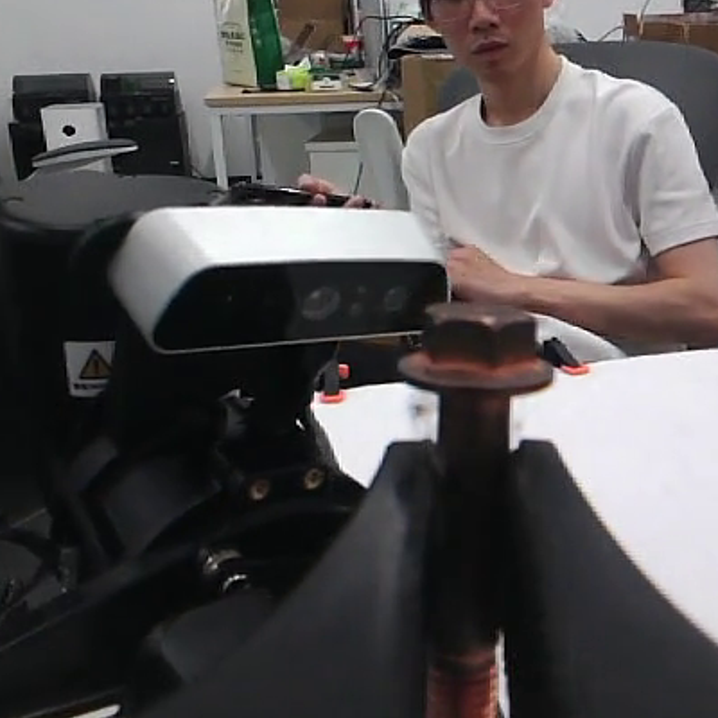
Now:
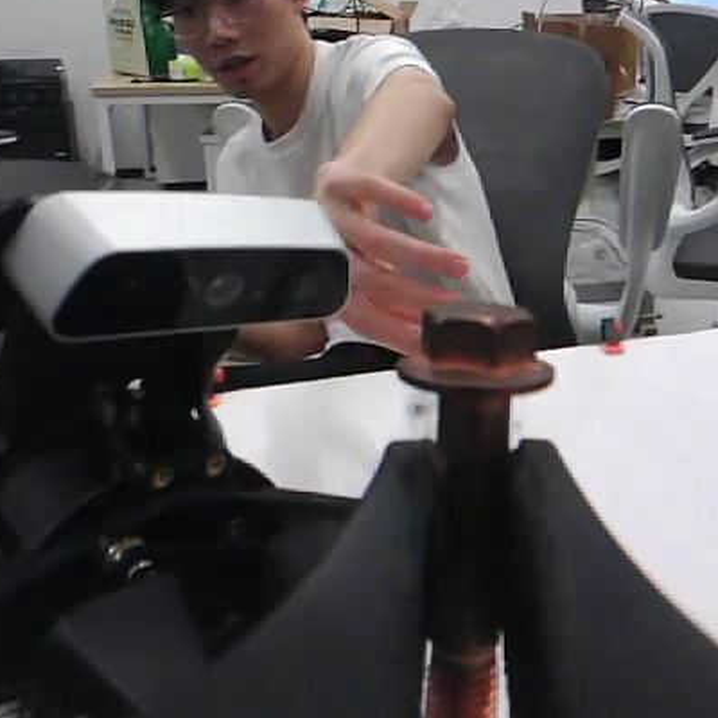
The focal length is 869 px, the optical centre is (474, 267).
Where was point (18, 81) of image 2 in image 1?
[135, 94]
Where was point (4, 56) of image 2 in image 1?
[122, 70]
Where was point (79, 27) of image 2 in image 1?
[192, 41]
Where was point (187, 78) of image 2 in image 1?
[294, 87]
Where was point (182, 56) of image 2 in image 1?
[289, 66]
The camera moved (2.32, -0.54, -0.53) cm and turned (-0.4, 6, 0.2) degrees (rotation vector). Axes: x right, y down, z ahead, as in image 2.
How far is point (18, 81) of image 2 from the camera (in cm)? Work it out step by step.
In image 1: (135, 94)
Lens distortion: small
Without the rotation = (135, 94) rotated by (0.4, -6, -0.2) degrees = (24, 81)
Parallax in x = 24 - 18 = 6 px, too small to triangulate
Depth ≈ 371.4 cm
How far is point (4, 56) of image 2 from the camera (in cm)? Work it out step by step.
In image 1: (122, 70)
Lens distortion: small
Without the rotation = (122, 70) rotated by (0.4, -6, -0.2) degrees = (9, 55)
Parallax in x = 9 - 4 = 5 px, too small to triangulate
Depth ≈ 367.8 cm
